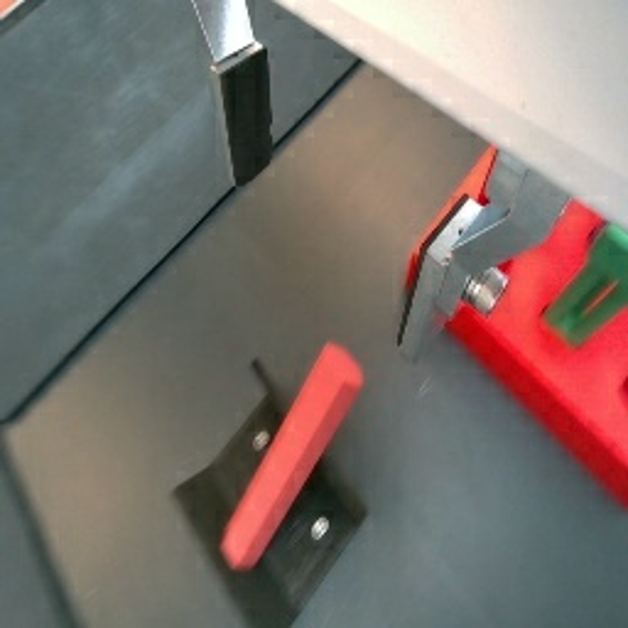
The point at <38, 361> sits 0.383 m from the camera.
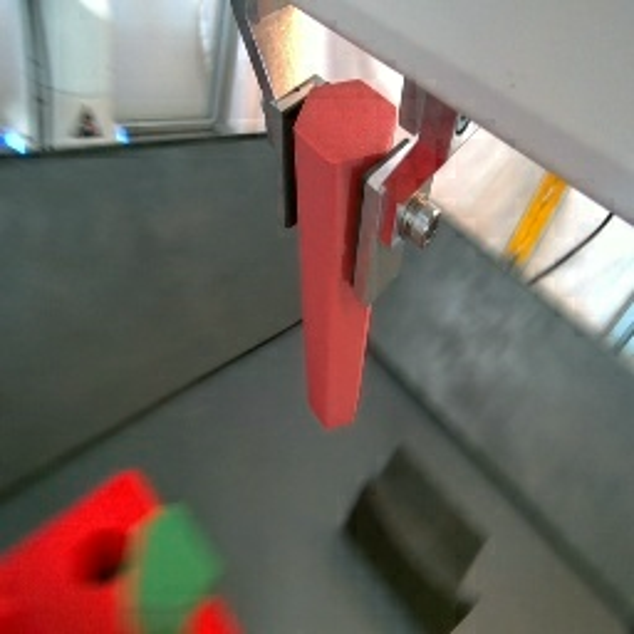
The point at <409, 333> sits 0.602 m from the camera.
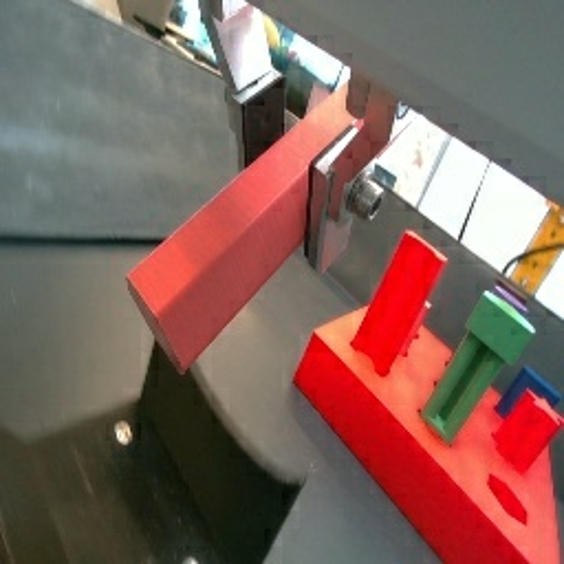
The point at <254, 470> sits 0.180 m from the camera.
